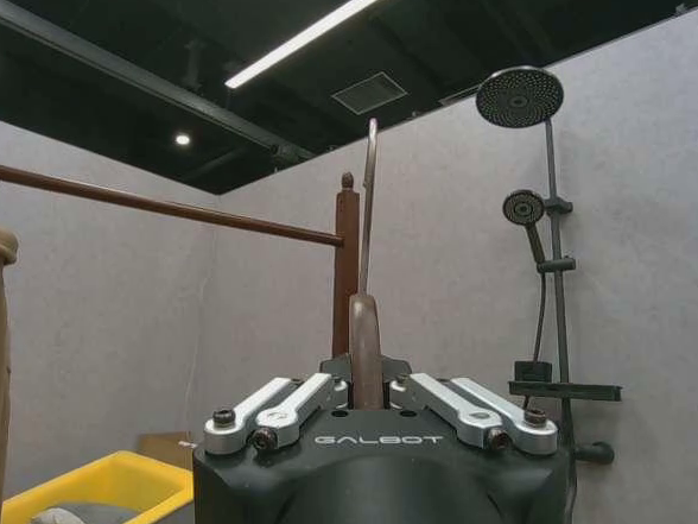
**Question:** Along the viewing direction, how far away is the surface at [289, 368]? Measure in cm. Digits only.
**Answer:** 220.5

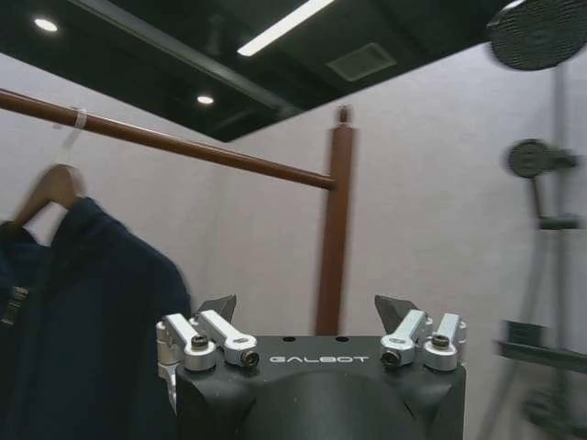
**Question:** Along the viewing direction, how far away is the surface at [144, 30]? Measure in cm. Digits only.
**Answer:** 368.1

